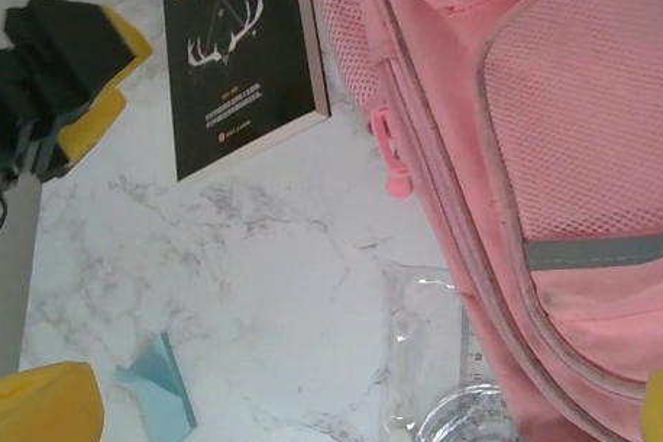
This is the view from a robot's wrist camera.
- Which direction, left or right, do you sweep the book to get it farther from the gripper, as the camera sees it?
[A] right
[B] left
- B
- I want to add a text label beside the book on its side facing the gripper. Should it go to the right or left of the book?
[A] left
[B] right
- B
